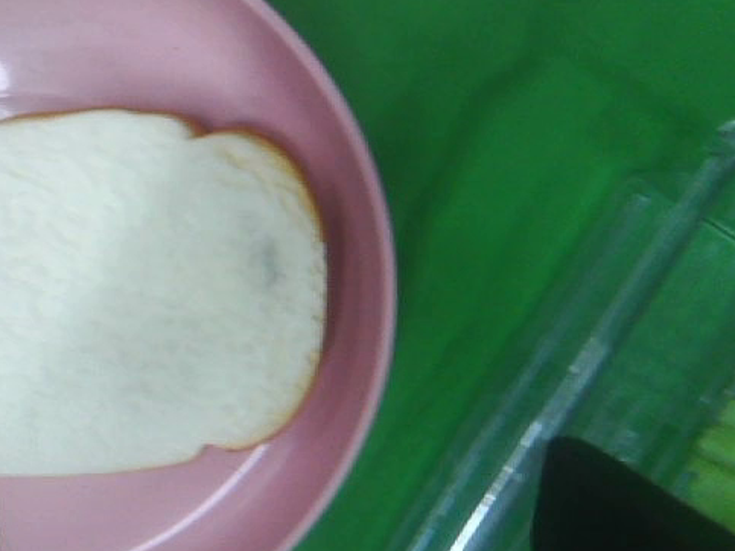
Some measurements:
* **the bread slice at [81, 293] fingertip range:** 10.0 centimetres
